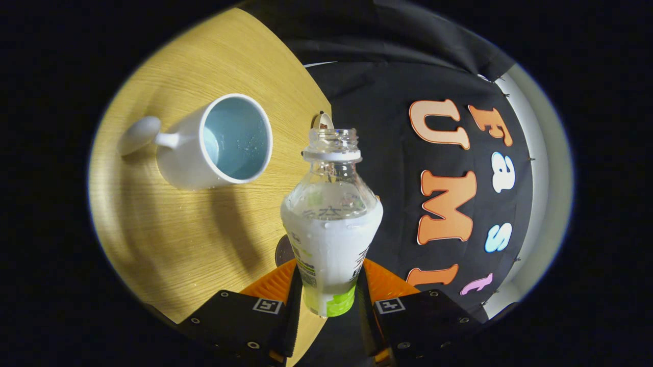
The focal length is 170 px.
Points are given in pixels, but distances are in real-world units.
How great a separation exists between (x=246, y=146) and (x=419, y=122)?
0.76m

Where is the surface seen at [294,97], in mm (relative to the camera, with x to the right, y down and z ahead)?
(-103, -300, 397)

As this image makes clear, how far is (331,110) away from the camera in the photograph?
30.79 inches

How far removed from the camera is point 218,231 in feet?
0.56

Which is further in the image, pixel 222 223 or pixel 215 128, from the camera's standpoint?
pixel 222 223

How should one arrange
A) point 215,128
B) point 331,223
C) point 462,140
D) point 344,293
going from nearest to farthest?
point 331,223 < point 344,293 < point 215,128 < point 462,140

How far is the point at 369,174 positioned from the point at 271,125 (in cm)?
49.0

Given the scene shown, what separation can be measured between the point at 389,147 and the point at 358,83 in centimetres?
45.5

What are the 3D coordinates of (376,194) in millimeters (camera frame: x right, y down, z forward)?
(191, 21, 683)

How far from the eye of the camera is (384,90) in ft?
2.24

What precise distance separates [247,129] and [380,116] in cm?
71.8

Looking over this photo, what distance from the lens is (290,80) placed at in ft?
1.20

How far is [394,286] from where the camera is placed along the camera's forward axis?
87 millimetres

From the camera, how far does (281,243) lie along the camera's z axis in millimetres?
331

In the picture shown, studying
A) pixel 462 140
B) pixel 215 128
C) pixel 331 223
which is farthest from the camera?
pixel 462 140

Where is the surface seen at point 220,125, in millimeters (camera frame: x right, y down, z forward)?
(-113, -76, 132)

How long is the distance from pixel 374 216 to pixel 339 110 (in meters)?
0.82

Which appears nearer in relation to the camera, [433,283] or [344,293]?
[344,293]

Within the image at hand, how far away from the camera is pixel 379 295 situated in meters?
0.08

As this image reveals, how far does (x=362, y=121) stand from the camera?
71.6cm

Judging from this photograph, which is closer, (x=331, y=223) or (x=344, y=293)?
(x=331, y=223)

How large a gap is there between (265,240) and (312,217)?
0.802 feet

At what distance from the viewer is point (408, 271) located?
0.63 meters
